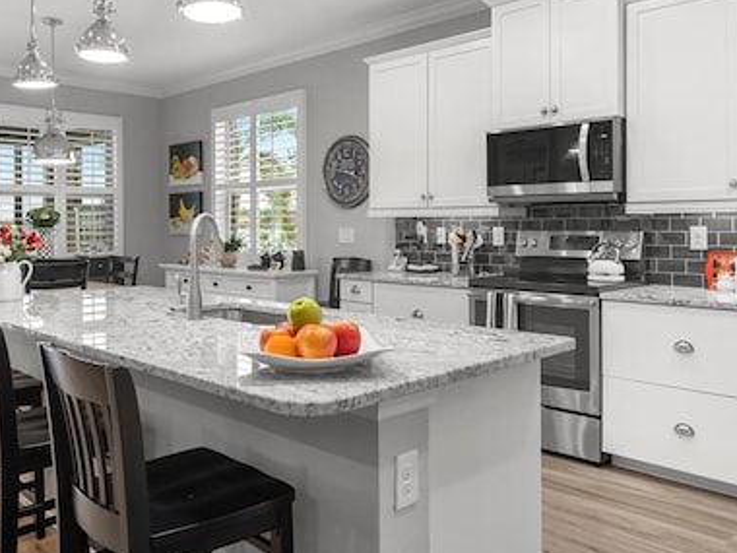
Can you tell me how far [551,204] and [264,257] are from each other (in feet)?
8.23

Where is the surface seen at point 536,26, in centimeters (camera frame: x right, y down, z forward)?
(91, -138, 390)

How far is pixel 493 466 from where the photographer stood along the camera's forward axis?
6.41 ft

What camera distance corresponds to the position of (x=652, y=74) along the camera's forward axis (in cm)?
359

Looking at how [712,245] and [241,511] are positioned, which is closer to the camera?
[241,511]

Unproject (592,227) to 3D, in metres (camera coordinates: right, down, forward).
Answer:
(1.28, -0.29, 4.22)

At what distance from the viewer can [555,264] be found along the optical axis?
4.29 meters

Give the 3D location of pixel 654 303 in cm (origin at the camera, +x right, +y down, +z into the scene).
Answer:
(131, 12, 340)

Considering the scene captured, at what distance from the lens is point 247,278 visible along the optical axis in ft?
18.2

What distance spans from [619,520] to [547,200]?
1.74 metres

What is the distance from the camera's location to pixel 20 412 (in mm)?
2364

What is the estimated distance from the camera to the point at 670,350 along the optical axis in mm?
3385

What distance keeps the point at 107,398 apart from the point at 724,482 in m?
2.88

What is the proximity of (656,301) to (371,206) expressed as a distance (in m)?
2.13

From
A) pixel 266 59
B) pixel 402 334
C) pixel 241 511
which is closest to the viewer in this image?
pixel 241 511

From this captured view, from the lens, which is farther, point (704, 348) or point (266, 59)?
point (266, 59)

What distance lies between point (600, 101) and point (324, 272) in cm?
270

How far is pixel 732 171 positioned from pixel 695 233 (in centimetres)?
51

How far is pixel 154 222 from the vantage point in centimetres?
740

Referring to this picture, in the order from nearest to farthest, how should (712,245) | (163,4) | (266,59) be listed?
(712,245) → (163,4) → (266,59)

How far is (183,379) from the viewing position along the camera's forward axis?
5.16ft

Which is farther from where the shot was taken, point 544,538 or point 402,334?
point 544,538

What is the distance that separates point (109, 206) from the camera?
7062 millimetres
